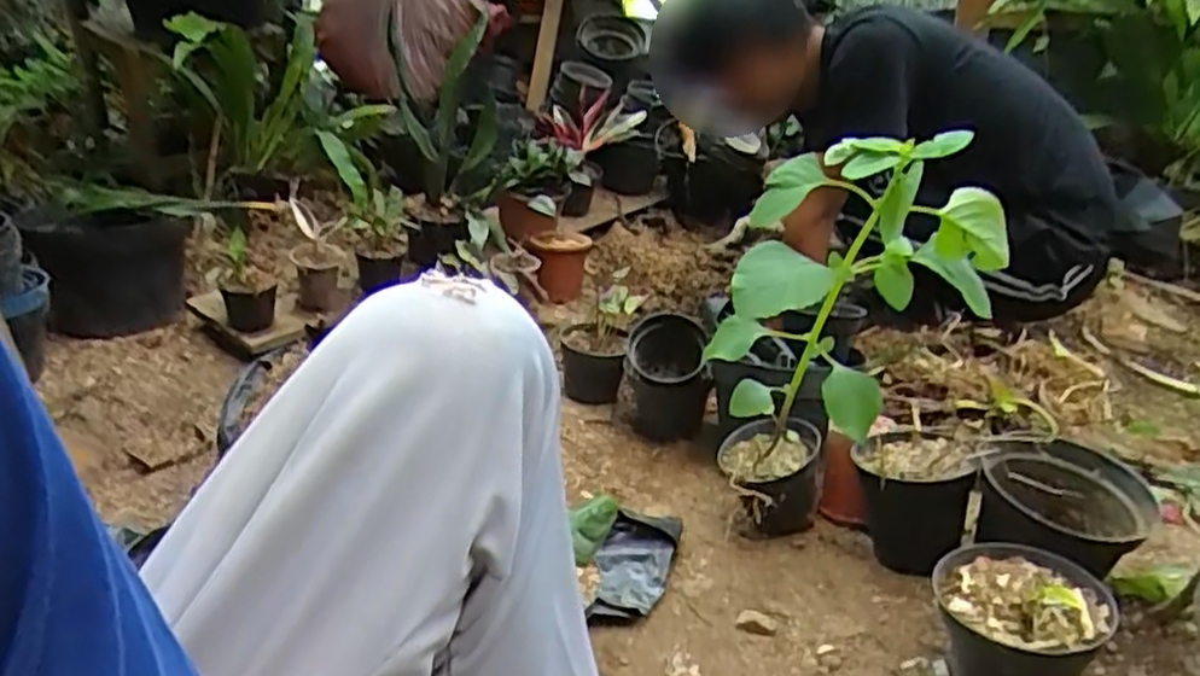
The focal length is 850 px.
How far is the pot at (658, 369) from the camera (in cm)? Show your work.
Opposite edges: (663, 312), (663, 443)
Actual size ≈ 20.0 cm
Size in pixels = 443 - 312 = 131 px
Distance = focal length * actual size / size in pixels = 850 * 20.0 / 131 = 129.8 cm
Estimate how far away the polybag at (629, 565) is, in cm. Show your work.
Opposite edges: (644, 513), (625, 621)
Actual size ≈ 12.5 cm
Size in pixels = sqrt((644 - 625)^2 + (621 - 513)^2) = 110 px
Distance = focal length * actual size / size in pixels = 850 * 12.5 / 110 = 96.6 cm
